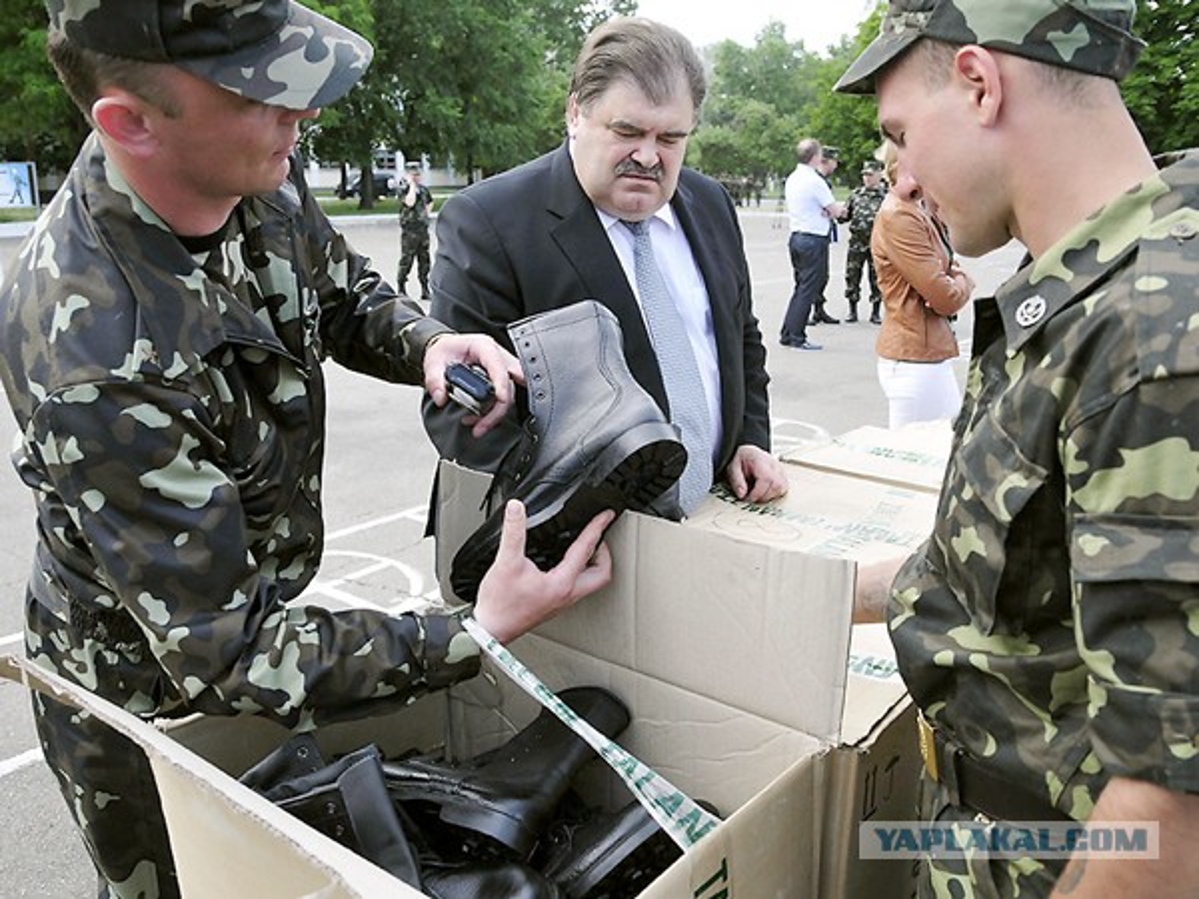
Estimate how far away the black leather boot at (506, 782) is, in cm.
137.8
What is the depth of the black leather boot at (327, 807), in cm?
122.7
